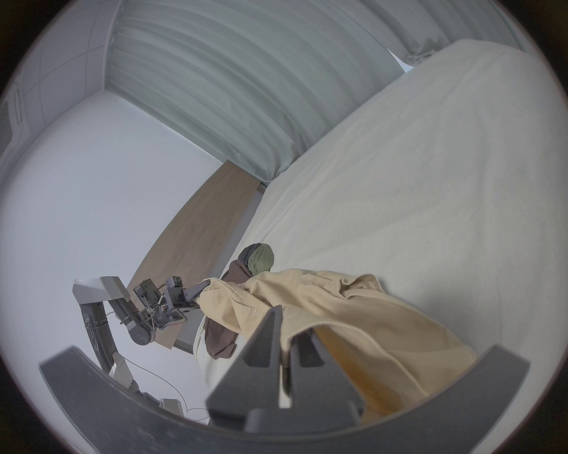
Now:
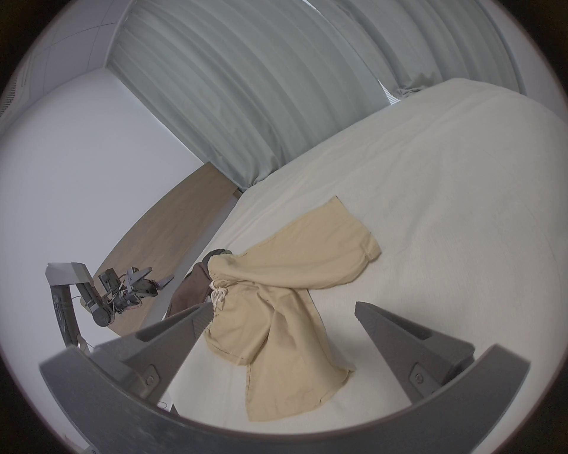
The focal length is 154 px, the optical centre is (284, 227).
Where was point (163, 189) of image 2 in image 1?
[186, 194]
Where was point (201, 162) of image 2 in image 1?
[220, 162]
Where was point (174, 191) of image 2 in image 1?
[198, 194]
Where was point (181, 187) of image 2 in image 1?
[205, 189]
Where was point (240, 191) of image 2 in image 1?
[264, 185]
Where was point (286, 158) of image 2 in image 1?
[306, 143]
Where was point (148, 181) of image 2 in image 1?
[171, 188]
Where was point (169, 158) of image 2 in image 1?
[188, 163]
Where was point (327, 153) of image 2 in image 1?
[353, 129]
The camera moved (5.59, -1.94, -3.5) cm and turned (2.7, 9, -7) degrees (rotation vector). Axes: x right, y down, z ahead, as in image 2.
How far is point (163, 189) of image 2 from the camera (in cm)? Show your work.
Same point in image 1: (186, 194)
Lens distortion: too large to triangulate
Depth by eye ≈ 100.6 cm
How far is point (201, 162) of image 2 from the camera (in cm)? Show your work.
Same point in image 1: (220, 162)
Lens distortion: too large to triangulate
Depth by eye ≈ 132.8 cm
